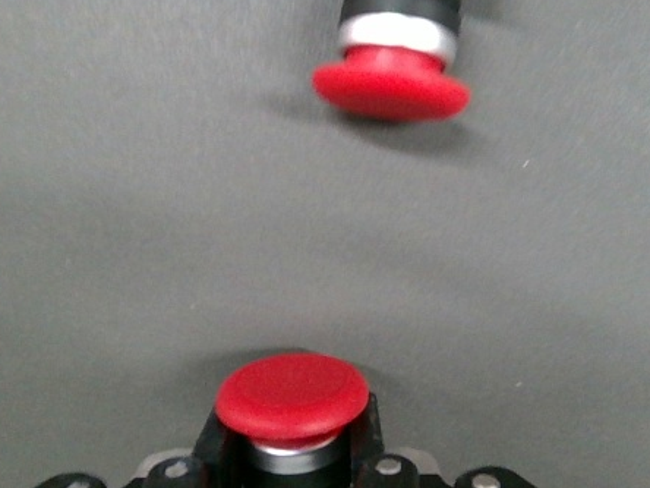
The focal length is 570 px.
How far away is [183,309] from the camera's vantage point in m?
0.170

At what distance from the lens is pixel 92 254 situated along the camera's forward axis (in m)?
0.168

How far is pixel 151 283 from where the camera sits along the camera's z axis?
169 mm

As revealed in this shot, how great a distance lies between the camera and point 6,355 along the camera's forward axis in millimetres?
174

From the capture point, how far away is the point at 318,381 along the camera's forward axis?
151mm

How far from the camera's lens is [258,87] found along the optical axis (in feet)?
0.523

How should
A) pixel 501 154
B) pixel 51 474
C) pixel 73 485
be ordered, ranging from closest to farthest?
pixel 73 485 → pixel 501 154 → pixel 51 474

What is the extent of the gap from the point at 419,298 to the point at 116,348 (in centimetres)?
9.2

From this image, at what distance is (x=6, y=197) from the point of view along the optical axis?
167mm

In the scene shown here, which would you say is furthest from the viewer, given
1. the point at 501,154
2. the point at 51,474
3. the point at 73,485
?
the point at 51,474

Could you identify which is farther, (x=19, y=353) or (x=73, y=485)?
(x=19, y=353)

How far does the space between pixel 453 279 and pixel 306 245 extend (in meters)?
0.044

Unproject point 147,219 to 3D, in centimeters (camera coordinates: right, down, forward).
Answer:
(-5.2, -0.7, 16.6)

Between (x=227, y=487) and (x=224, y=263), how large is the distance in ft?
0.201

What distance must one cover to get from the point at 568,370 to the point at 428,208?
2.53 inches

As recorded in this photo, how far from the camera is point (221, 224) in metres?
0.166

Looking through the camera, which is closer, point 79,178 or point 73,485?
point 73,485

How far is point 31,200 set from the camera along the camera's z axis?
16.7 centimetres

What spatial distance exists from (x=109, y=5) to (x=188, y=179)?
2.08 inches

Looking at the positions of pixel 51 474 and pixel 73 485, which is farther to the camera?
pixel 51 474

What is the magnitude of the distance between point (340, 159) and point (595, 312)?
0.286 feet

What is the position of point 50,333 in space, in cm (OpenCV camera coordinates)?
(-8.3, 2.7, 17.3)

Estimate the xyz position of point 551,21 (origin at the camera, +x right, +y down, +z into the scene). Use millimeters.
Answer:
(62, -61, 153)
